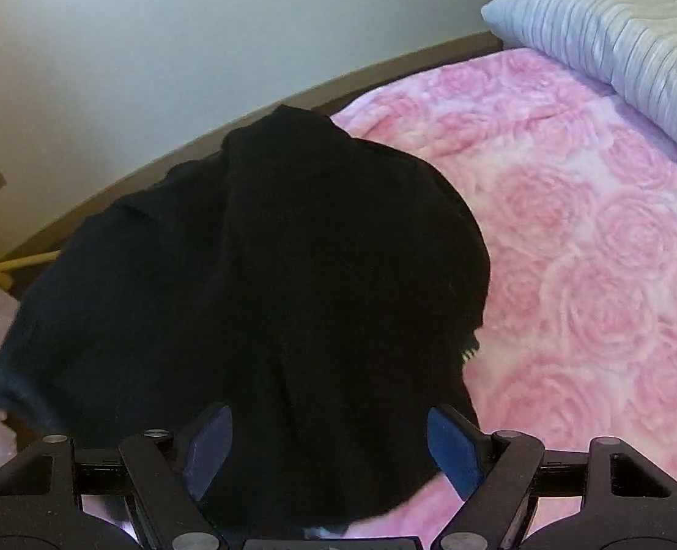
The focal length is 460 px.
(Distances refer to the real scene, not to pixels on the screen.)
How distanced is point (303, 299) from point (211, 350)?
6.6 centimetres

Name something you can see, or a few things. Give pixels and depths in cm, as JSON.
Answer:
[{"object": "black garment", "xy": [257, 278], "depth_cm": 28.4}, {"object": "pink rose cover", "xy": [636, 259], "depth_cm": 42.7}, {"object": "pale striped duvet", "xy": [666, 62], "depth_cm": 43.1}]

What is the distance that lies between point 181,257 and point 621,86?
1.905 feet

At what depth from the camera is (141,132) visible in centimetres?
127.9

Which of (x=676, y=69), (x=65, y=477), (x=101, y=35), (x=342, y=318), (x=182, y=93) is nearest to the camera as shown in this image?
(x=65, y=477)

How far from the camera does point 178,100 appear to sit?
1.280 metres

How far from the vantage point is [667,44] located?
0.449 m

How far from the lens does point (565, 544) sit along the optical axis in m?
0.051

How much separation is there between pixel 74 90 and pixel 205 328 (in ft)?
3.864

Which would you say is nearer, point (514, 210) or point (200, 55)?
point (514, 210)

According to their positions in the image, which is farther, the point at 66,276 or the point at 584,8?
the point at 584,8

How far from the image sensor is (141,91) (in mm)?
1185

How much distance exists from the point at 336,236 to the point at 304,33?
1286 millimetres

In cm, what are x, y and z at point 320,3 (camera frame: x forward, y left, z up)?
(127.6, 5.7, 88.5)

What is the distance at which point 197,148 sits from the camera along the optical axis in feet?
4.687

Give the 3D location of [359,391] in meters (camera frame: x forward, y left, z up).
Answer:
(0.276, -0.014, -0.073)

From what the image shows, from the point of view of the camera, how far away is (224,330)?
0.861ft

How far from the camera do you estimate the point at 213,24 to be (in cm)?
115.6
